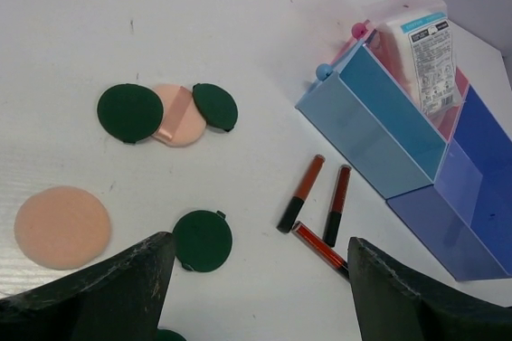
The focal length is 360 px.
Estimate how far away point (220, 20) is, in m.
0.385
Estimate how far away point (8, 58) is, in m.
0.264
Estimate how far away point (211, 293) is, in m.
0.301
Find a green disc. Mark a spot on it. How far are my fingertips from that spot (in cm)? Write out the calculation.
Where the fingertips would meet: at (258, 243), depth: about 14.9 cm
Green disc: at (129, 109), depth: about 29.5 cm
Ahead = object depth - fingertip depth = 29.5 - 14.9 = 14.6 cm
Right of the fingertips: about -11.4 cm
Down from the fingertips: about -9.5 cm
Straight-line distance = sqrt(ahead^2 + right^2 + down^2) = sqrt(14.6^2 + (-11.4)^2 + (-9.5)^2) = 20.8 cm
